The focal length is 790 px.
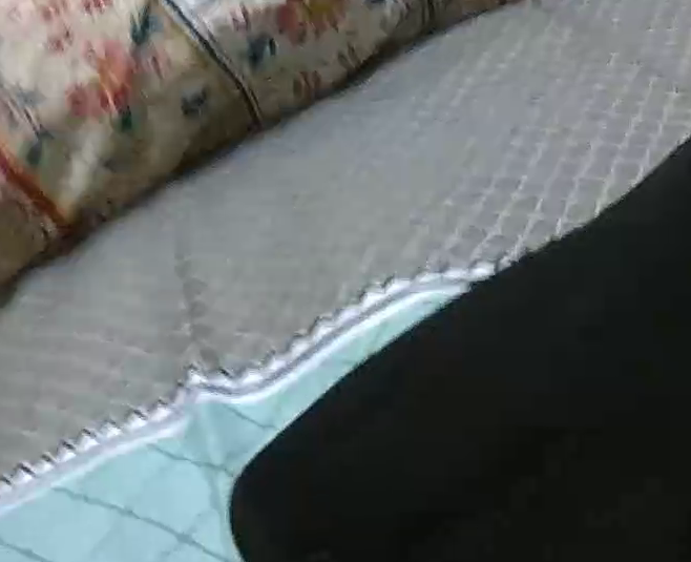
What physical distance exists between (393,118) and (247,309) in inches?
5.19

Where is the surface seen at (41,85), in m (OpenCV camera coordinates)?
(-0.148, -0.101, 0.364)

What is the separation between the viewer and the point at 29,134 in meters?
0.363

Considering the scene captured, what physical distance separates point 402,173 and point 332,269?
0.199 ft

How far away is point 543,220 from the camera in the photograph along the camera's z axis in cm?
25.4

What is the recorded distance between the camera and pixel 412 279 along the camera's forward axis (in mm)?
253

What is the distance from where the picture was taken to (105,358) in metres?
0.290

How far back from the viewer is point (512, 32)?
0.393 meters

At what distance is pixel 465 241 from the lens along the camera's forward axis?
0.856 ft

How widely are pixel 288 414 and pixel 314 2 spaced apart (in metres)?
0.240

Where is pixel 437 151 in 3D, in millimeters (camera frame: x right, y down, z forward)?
(37, -53, 319)

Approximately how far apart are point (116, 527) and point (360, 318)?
3.85 inches

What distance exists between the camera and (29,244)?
0.380 metres

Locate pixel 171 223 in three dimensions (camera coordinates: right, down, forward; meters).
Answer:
(-0.080, -0.028, 0.360)

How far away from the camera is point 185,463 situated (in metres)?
0.223

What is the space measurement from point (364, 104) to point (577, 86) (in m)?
0.108

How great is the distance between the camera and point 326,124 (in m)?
0.381
